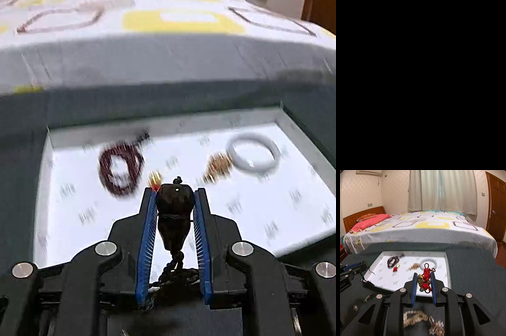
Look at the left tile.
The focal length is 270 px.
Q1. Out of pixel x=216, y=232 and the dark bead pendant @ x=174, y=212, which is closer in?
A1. pixel x=216, y=232

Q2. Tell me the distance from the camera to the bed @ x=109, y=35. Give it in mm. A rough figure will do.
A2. 453mm

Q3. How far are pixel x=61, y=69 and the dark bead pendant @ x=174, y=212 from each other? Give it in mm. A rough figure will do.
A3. 450mm

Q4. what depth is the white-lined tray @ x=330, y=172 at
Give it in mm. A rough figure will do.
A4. 289mm

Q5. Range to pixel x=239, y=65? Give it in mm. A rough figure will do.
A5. 497mm

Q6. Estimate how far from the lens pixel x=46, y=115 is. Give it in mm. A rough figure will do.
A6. 395mm

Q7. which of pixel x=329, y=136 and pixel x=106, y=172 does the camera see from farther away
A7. pixel x=329, y=136

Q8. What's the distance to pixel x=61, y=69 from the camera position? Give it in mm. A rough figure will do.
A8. 462mm

